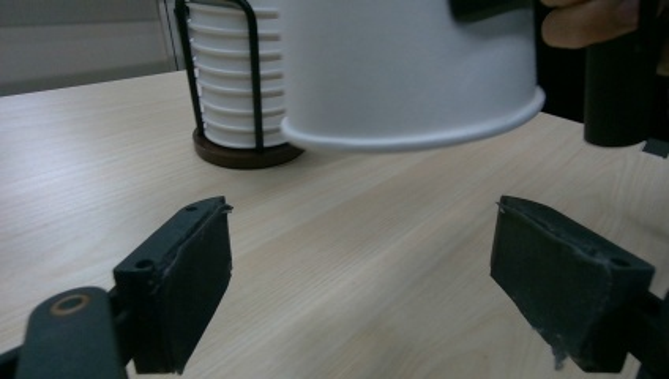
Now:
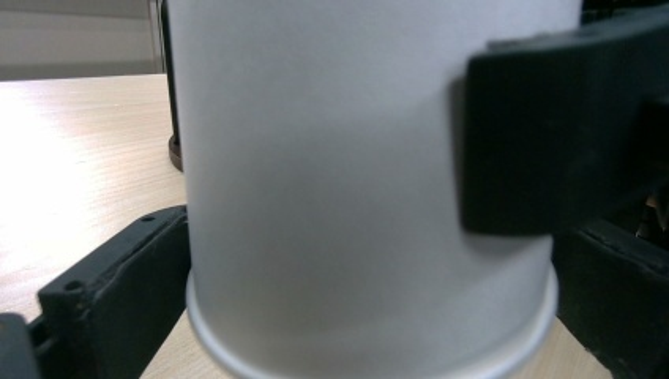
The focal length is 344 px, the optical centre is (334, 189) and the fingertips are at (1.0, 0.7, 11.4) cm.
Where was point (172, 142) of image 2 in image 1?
[196, 135]
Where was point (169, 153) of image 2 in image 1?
[194, 146]
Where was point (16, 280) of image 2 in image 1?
[70, 271]
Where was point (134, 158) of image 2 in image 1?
[161, 153]
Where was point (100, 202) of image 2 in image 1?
[136, 196]
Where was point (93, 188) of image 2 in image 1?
[128, 184]
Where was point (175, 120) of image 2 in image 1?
[199, 114]
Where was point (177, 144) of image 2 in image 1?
[201, 134]
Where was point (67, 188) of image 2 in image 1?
[103, 185]
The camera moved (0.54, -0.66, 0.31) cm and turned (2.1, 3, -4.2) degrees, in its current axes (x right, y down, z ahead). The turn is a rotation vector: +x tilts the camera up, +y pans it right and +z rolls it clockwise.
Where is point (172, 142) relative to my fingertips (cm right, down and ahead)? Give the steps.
Same point in image 1: (196, 135)
Lens distortion: small
Corrected for the turn = (196, 135) rotated by (-2.1, -3, 4.2) degrees = (179, 136)
Shift in x = 179 - 172 = 7 px, too small to triangulate
Depth ≈ 29.5 cm
Right of the camera = (x - centre x) · depth / focal length = (172 - 334) · 29.5 / 344 = -13.9 cm
Down from the camera = (y - centre y) · depth / focal length = (142 - 189) · 29.5 / 344 = -4.0 cm
From the fingertips = (right, down, depth) - fingertips = (-13.9, -4.0, 29.5) - (1.0, 0.7, 11.4) = (-14.9, -4.7, 18.1) cm
Between the fingers? no
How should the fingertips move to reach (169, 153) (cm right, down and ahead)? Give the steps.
Same point in image 1: (194, 146)
Lens distortion: small
Corrected for the turn = (194, 146) rotated by (-2.1, -3, 4.2) degrees = (176, 147)
Shift in x = 176 - 169 = 7 px, too small to triangulate
Depth ≈ 29.1 cm
Right of the camera ≈ -14.1 cm
Down from the camera ≈ -3.1 cm
From the fingertips = (right, down, depth) - fingertips = (-14.1, -3.1, 29.1) - (1.0, 0.7, 11.4) = (-15.1, -3.8, 17.7) cm
Between the fingers? no
